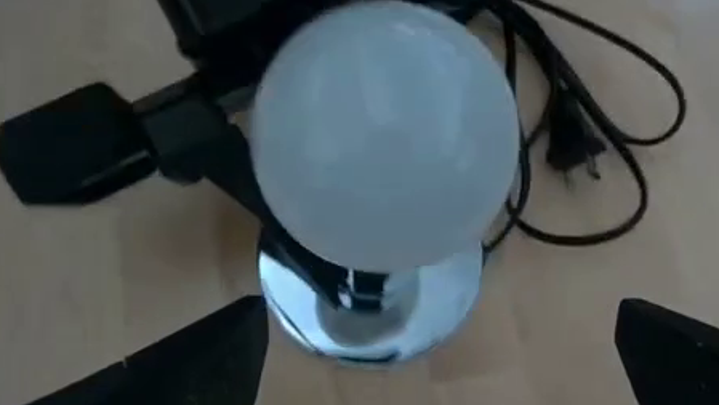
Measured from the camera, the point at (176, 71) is 27 cm away.
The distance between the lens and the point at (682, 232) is 24 cm.
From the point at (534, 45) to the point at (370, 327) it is 17 cm.
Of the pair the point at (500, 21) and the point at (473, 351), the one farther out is the point at (500, 21).
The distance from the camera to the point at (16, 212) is 25 cm.
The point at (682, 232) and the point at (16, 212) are 31 cm apart.
